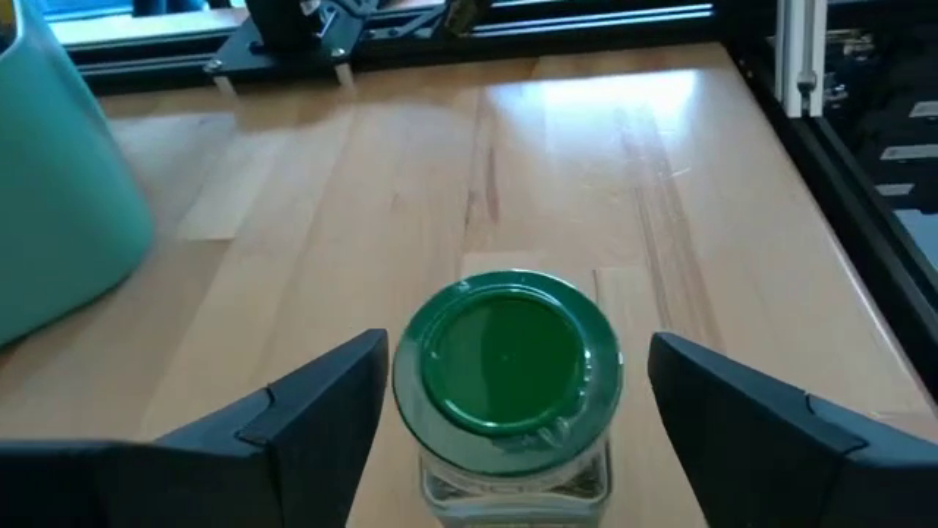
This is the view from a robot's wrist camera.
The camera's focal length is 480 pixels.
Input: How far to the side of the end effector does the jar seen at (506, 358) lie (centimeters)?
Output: left 0.4
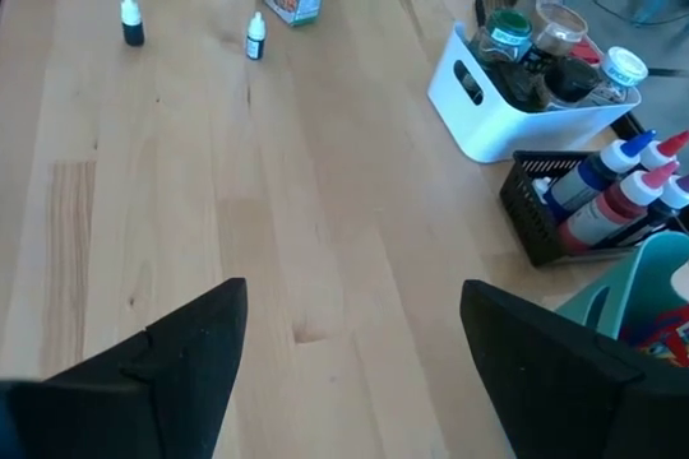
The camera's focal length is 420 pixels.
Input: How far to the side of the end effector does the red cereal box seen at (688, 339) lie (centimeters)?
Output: right 23.9
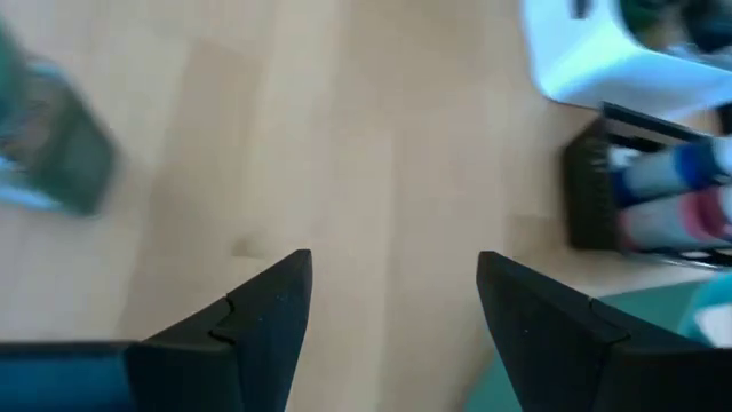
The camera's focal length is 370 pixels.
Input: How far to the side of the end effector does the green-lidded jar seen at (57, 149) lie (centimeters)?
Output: left 12.0
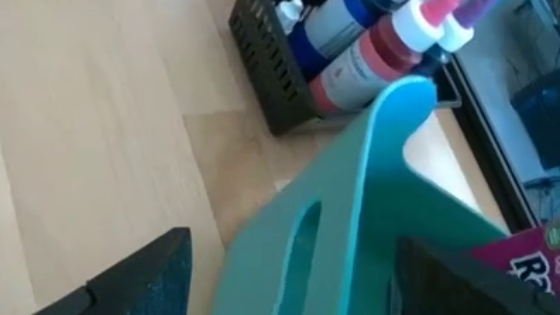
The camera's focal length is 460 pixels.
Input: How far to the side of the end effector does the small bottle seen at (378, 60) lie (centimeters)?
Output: right 6.1
